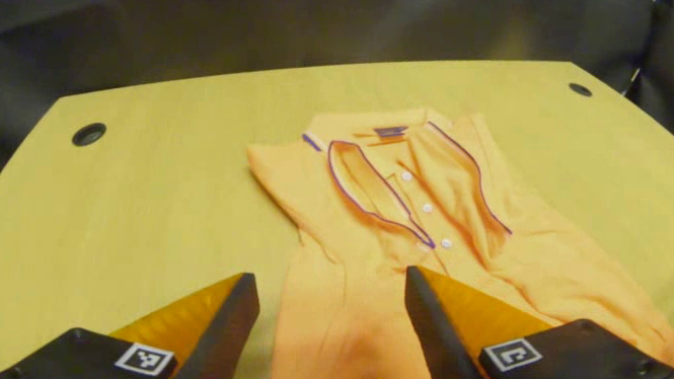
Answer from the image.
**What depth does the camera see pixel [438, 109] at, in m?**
Depth: 0.428 m.

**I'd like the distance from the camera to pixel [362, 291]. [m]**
Depth: 0.233 m.

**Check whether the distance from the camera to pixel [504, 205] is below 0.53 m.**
yes

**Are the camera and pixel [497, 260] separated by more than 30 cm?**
no

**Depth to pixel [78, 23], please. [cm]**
That's 33.4 cm.

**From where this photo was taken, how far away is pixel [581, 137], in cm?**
Looks like 39.1 cm.

